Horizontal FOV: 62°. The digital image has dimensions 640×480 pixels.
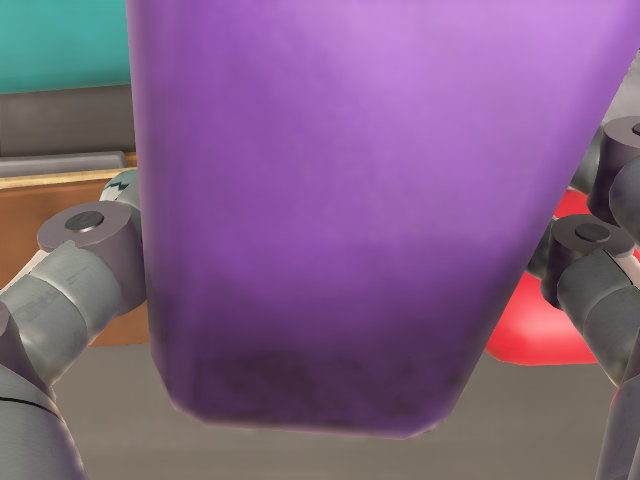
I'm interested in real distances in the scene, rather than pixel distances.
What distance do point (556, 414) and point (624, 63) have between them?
0.477 meters

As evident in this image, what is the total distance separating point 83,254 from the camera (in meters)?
0.098

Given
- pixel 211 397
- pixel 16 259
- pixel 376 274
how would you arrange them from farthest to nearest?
pixel 16 259 → pixel 211 397 → pixel 376 274

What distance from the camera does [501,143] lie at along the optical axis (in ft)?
0.241

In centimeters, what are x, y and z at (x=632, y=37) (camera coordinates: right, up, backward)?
(4.0, 2.6, -6.7)

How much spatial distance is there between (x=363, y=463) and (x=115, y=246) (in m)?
0.482

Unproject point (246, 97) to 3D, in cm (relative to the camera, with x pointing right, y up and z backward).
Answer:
(-1.0, 1.9, -6.9)

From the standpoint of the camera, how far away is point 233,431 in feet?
1.640

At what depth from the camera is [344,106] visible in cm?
7.0

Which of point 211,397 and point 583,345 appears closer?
point 211,397

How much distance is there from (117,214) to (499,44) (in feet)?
0.258

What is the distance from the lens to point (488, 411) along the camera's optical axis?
476 mm

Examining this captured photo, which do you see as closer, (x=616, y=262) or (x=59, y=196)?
(x=616, y=262)

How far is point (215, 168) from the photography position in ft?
0.247

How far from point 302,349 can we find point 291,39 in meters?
0.057

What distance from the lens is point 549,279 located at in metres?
0.114

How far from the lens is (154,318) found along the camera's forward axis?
0.349 ft

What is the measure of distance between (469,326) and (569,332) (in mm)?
178

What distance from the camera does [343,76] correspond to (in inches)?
2.65

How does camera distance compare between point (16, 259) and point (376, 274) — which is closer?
point (376, 274)

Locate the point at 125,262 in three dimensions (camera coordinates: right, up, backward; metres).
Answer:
(-0.039, -0.004, -0.105)

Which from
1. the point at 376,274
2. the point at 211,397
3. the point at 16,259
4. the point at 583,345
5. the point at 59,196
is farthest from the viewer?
the point at 16,259
